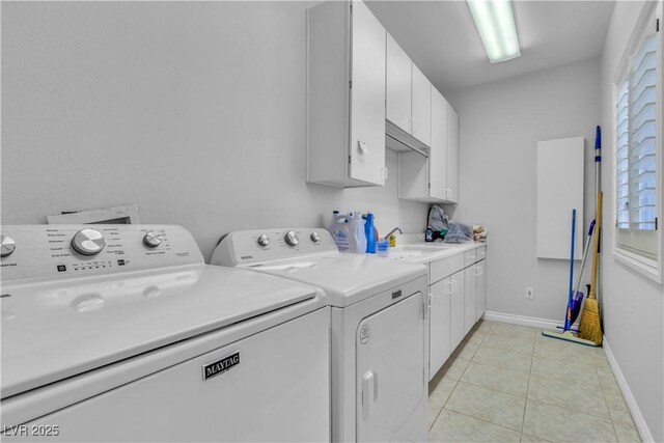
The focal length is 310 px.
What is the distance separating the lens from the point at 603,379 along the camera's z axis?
2.18 meters

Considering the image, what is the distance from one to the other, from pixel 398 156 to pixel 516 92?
1.60 metres

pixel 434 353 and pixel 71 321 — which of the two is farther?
pixel 434 353

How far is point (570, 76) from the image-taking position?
125 inches

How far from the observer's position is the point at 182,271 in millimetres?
984

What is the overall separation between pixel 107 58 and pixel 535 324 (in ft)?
13.1

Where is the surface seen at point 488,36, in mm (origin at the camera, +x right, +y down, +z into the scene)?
(1310, -1550, 2643)

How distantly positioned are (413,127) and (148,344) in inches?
94.5

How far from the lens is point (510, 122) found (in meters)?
3.48

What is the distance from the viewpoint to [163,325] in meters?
0.51

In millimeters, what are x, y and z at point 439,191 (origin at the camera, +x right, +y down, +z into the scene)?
(1081, -303, 3170)

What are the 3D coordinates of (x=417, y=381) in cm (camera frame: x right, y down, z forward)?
(36, 66, 131)

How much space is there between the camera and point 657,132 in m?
1.37

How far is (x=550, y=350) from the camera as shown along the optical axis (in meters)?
2.69

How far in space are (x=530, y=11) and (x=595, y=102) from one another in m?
1.37

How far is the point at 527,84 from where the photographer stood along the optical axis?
3381 millimetres

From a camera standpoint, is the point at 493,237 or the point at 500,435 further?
the point at 493,237

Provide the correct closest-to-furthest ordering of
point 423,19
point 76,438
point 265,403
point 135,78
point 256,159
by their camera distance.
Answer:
1. point 76,438
2. point 265,403
3. point 135,78
4. point 256,159
5. point 423,19

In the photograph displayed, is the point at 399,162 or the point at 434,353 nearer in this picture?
the point at 434,353

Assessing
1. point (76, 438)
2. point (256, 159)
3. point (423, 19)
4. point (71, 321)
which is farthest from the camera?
point (423, 19)

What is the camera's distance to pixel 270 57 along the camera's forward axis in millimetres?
1617

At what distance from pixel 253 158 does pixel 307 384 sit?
1088mm

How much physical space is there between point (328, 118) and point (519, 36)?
2116 millimetres
